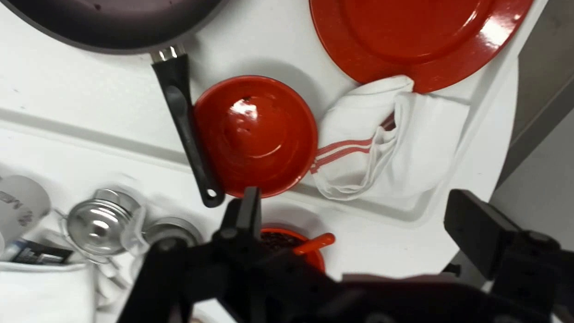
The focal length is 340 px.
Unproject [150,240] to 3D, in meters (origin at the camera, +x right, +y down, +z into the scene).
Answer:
(-0.198, 0.115, 0.494)

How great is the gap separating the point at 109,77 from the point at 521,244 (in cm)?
47.2

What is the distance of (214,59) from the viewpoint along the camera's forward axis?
43.5cm

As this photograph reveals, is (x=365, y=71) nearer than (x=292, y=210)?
Yes

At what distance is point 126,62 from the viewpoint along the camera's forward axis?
0.434m

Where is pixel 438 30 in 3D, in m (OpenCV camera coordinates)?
(0.186, -0.161, 0.415)

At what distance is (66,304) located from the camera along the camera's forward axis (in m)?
0.534

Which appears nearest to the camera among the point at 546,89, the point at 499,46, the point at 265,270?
the point at 265,270

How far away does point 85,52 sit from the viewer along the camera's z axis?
0.430 metres

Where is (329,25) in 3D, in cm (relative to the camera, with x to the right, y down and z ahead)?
(5.1, -16.1, 40.3)

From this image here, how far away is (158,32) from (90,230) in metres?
0.291

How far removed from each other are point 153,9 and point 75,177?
0.270 m

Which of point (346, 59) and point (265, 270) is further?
point (346, 59)

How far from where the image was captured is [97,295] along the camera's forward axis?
1.850 ft

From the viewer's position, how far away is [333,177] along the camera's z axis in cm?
47.4

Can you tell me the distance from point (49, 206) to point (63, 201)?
0.068 ft

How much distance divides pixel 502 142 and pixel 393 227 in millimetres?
198

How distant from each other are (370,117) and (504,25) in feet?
0.621

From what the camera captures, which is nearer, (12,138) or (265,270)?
(265,270)

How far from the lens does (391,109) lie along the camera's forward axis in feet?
1.354

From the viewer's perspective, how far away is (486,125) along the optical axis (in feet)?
1.538

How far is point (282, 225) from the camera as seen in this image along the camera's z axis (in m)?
0.536

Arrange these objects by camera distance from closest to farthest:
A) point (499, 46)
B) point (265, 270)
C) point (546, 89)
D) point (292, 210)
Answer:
1. point (265, 270)
2. point (499, 46)
3. point (292, 210)
4. point (546, 89)
